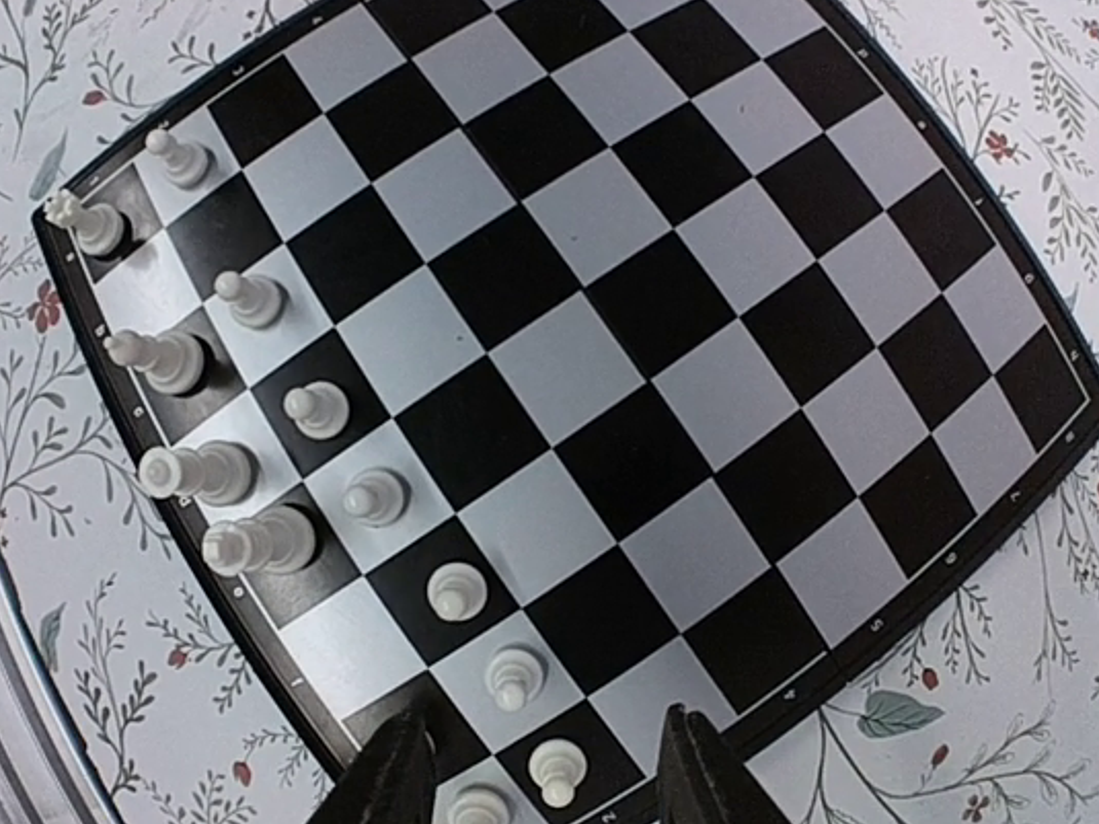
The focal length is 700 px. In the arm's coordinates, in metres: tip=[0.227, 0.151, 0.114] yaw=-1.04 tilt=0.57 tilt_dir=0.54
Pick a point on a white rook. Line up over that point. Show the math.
White rook: at (93, 227)
Where the gripper would land: (543, 624)
Offset right in the image ≈ -0.140 m
Offset up in the image ≈ 0.118 m
Image right, in the arm's axes = (cos(yaw), sin(yaw)) = (cos(-1.04), sin(-1.04)) = (0.506, -0.862)
Image up, in the arm's axes = (-sin(yaw), cos(yaw)) = (0.862, 0.506)
Move = offset right × image right + offset up × image up = -0.140 × (0.506, -0.862) + 0.118 × (0.862, 0.506) = (0.031, 0.180) m
New position = tip + move = (0.227, 0.151) + (0.031, 0.180) = (0.258, 0.331) m
Length of the move = √(0.031² + 0.180²) = 0.183 m
Lined up before the move (within 0.02 m)? 0.183 ≥ 0.02, so no
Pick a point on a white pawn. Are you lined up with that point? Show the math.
White pawn: at (253, 298)
Where the gripper would land: (543, 624)
Offset right in the image ≈ -0.079 m
Offset up in the image ≈ 0.090 m
Image right, in the arm's axes = (cos(yaw), sin(yaw)) = (cos(-1.04), sin(-1.04)) = (0.506, -0.862)
Image up, in the arm's axes = (-sin(yaw), cos(yaw)) = (0.862, 0.506)
Move = offset right × image right + offset up × image up = -0.079 × (0.506, -0.862) + 0.090 × (0.862, 0.506) = (0.038, 0.114) m
New position = tip + move = (0.227, 0.151) + (0.038, 0.114) = (0.265, 0.265) m
Length of the move = √(0.038² + 0.114²) = 0.120 m
Lined up (within 0.02 m)? 0.120 ≥ 0.02, so no
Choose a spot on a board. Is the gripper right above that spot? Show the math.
Board: at (709, 360)
Where the gripper would land: (543, 624)
Offset right in the image ≈ 0.048 m
Offset up in the image ≈ 0.072 m
Image right, in the arm's axes = (cos(yaw), sin(yaw)) = (cos(-1.04), sin(-1.04)) = (0.506, -0.862)
Image up, in the arm's axes = (-sin(yaw), cos(yaw)) = (0.862, 0.506)
Move = offset right × image right + offset up × image up = 0.048 × (0.506, -0.862) + 0.072 × (0.862, 0.506) = (0.086, -0.005) m
New position = tip + move = (0.227, 0.151) + (0.086, -0.005) = (0.313, 0.146) m
Length of the move = √(0.086² + (-0.005)²) = 0.086 m
Lined up (within 0.02 m)? 0.086 ≥ 0.02, so no
